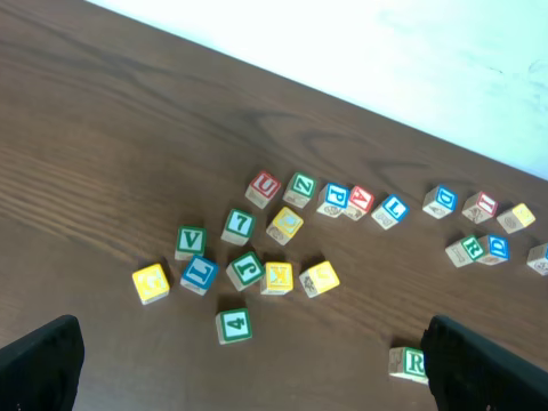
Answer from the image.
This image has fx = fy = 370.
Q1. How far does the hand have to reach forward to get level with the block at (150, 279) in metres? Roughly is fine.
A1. 0.24 meters or so.

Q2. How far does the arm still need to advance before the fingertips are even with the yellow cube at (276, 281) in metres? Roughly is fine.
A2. The yellow cube at (276, 281): 0.26 meters.

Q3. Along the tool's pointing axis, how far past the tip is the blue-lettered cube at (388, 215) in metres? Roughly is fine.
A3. The blue-lettered cube at (388, 215): 0.36 meters.

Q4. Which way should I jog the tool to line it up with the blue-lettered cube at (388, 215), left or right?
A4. It's right for the blue-lettered cube at (388, 215).

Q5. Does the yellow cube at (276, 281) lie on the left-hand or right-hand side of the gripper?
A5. Looks like right.

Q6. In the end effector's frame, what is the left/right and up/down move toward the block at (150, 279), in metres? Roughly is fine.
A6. The alignment correction needed for the block at (150, 279) in the gripper's own frame is 0.10 meters left and 0.16 meters down.

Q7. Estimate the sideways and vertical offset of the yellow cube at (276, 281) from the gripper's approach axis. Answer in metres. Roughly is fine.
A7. The gripper should go 0.03 meters right and 0.18 meters down.

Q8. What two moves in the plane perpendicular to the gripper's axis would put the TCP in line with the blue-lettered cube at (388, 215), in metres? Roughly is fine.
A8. Go 0.18 meters right and 0.15 meters down.

